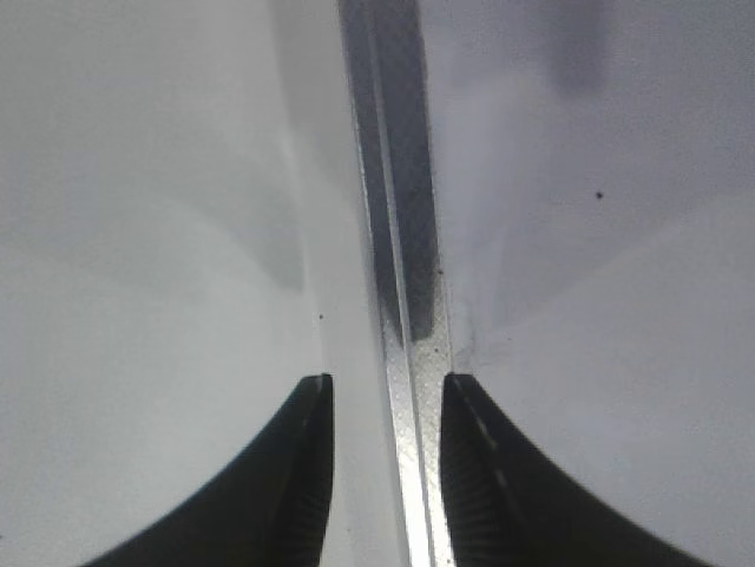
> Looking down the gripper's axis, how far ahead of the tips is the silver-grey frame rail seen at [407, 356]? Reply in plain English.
To be level with the silver-grey frame rail seen at [407, 356], the gripper must still advance 0.040 metres.
